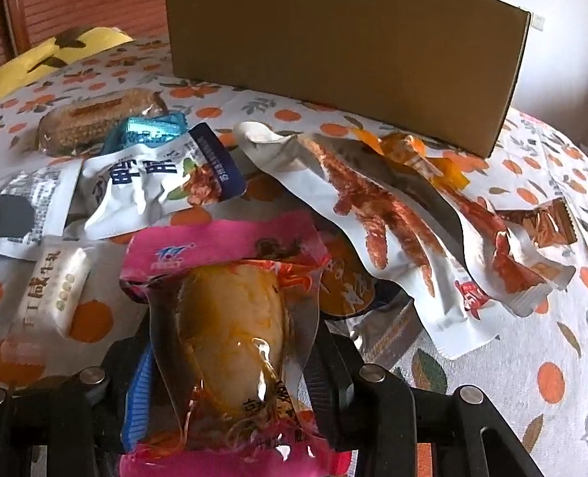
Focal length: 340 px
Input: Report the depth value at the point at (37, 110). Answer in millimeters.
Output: Somewhere near 250 mm.
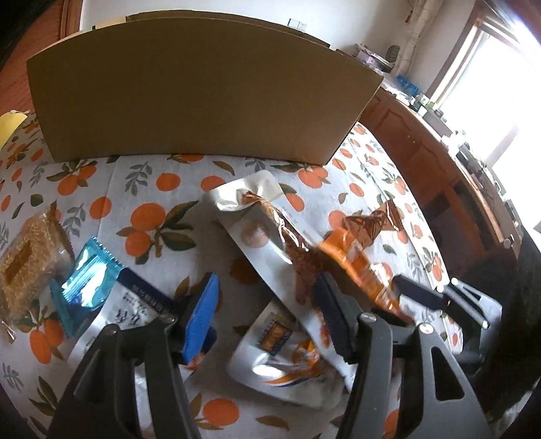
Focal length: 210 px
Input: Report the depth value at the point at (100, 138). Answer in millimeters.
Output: Somewhere near 123 mm.
